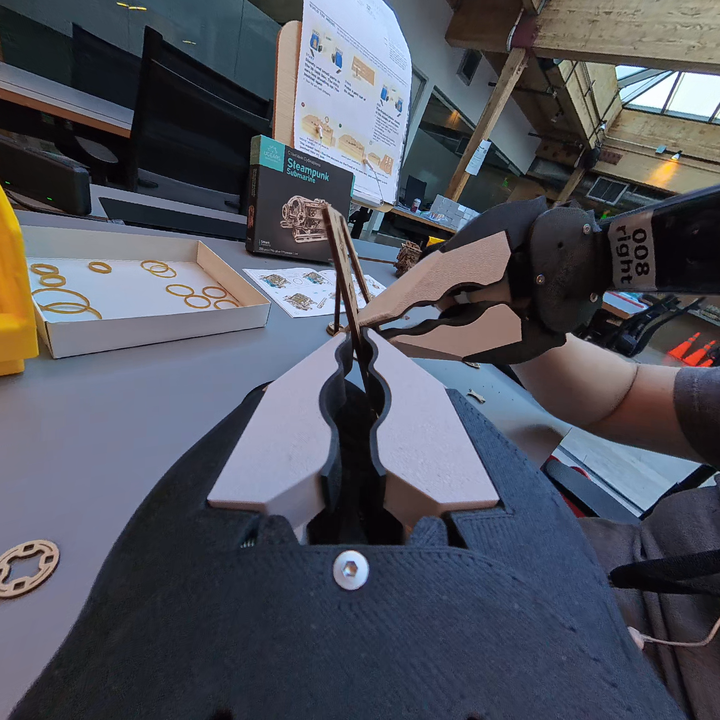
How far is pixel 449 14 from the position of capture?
4271 millimetres

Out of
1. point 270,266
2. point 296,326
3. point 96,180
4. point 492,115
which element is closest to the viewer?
point 296,326

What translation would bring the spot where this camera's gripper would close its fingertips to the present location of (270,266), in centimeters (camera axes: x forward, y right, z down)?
(36.3, -15.3, -14.5)

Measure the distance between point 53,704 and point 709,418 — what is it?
0.458 metres

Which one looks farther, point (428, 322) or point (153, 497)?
point (428, 322)

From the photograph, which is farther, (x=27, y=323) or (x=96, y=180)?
(x=96, y=180)

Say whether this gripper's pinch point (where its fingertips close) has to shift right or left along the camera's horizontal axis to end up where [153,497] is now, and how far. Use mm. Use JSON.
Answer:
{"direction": "left", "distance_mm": 44}

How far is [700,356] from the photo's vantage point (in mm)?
4795

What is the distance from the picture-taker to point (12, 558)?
13.2 centimetres

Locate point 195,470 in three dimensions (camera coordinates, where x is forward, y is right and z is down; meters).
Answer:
(0.071, -0.039, 0.026)

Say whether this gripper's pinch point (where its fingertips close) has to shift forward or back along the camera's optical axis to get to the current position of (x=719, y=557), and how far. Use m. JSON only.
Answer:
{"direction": "forward", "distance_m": 0.060}

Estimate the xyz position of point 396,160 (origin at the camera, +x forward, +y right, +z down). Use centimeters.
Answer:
(71.8, 8.8, -47.5)

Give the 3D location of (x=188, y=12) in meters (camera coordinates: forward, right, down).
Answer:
(2.824, -1.607, -3.248)

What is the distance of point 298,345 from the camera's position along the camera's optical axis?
35.6cm

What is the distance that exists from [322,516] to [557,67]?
266.73 inches

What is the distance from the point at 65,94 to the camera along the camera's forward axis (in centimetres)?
134.8

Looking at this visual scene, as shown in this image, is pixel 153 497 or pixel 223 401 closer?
pixel 153 497

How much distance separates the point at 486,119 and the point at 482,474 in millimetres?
5635

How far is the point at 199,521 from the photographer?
0.061 m

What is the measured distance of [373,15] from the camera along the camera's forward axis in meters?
0.596

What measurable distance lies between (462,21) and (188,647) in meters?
6.523

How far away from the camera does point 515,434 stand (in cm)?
37.5

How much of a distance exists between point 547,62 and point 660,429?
20.350 ft

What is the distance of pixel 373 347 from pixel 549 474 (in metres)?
0.581

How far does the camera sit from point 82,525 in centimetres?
15.2

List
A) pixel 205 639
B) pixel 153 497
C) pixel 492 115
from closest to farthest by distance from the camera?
pixel 205 639
pixel 153 497
pixel 492 115

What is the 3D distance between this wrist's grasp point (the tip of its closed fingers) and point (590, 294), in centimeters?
14.6
